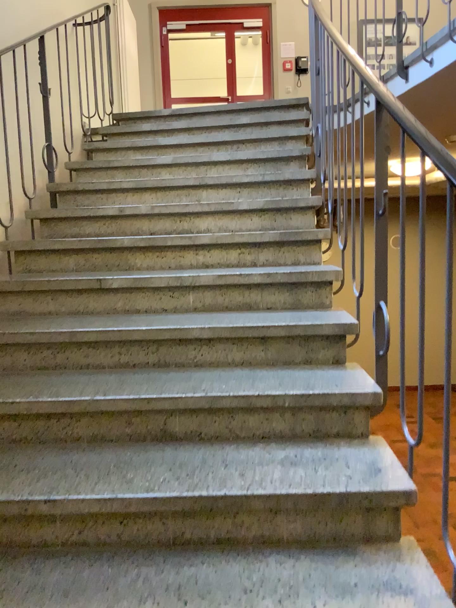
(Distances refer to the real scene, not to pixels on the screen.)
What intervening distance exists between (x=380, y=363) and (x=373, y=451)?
11.2 inches

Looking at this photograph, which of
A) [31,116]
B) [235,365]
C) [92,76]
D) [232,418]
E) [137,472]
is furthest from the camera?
[92,76]

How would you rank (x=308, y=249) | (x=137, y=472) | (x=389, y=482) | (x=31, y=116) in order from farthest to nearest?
(x=31, y=116) → (x=308, y=249) → (x=137, y=472) → (x=389, y=482)

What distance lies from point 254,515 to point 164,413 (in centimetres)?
44

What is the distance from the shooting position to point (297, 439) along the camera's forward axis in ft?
5.29

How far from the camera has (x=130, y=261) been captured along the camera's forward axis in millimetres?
2467

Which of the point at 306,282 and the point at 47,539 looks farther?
the point at 306,282

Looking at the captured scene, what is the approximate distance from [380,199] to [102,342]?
1138 millimetres

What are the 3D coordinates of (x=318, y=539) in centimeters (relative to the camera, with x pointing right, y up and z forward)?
(24, -65, 135)

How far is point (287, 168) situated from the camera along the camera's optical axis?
10.3 feet

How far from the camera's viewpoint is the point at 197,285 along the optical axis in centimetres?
220

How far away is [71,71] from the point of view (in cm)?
353

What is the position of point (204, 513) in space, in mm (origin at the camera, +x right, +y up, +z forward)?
(-60, -574, 1344)

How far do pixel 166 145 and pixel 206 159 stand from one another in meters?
0.43

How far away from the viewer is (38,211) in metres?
2.84

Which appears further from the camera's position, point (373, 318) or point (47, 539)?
point (373, 318)

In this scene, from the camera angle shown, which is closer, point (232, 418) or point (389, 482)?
point (389, 482)

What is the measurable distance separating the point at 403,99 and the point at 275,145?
86 centimetres

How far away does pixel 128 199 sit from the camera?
9.43 ft

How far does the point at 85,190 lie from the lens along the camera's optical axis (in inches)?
120

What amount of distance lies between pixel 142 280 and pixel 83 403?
2.50ft

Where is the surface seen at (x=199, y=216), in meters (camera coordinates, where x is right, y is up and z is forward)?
(-0.15, 0.43, 2.68)

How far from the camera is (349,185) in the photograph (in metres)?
1.98
